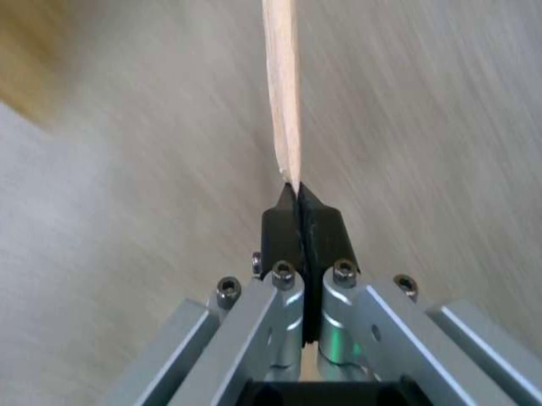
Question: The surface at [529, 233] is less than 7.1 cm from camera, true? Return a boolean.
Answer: False

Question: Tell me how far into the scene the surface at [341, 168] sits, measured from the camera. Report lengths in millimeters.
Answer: The surface at [341, 168] sits about 218 mm away.

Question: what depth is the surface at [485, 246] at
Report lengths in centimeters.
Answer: Estimated at 16.4 cm.

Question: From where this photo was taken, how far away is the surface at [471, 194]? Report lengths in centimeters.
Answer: Maybe 17.6 cm.

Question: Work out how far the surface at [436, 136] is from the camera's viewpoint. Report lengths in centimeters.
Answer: About 19.6 cm.

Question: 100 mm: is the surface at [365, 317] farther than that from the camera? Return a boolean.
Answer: False

